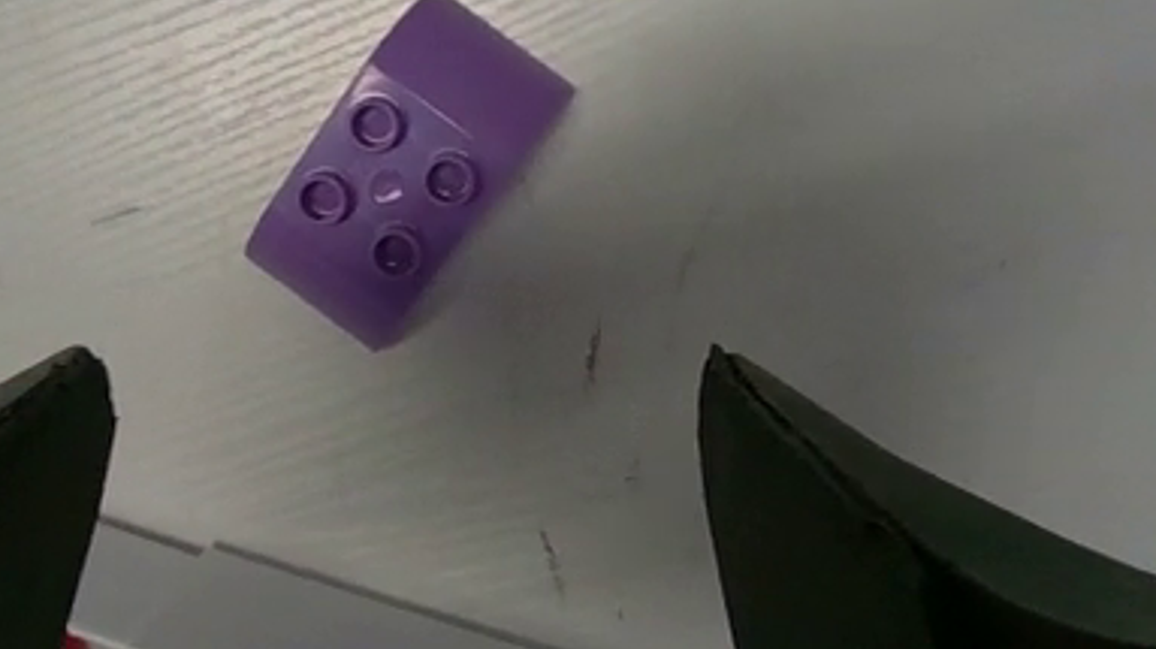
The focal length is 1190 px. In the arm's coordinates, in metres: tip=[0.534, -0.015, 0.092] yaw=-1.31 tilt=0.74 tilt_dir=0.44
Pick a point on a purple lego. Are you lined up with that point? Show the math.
Purple lego: pixel (442, 119)
Spot straight below the gripper: (489, 271)
Offset right in the picture ≈ -0.006 m
Offset up in the picture ≈ 0.029 m
Picture right, in the arm's axes = (cos(yaw), sin(yaw)) = (cos(-1.31), sin(-1.31)) = (0.258, -0.966)
Picture up, in the arm's axes = (-sin(yaw), cos(yaw)) = (0.966, 0.258)
Move = offset right × picture right + offset up × picture up = -0.006 × (0.258, -0.966) + 0.029 × (0.966, 0.258) = (0.026, 0.013) m
Goal = tip + move = (0.534, -0.015) + (0.026, 0.013) = (0.560, -0.002) m
Length of the move = √(0.026² + 0.013²) = 0.029 m
Lined up (within 0.02 m)? 0.029 ≥ 0.02, so no
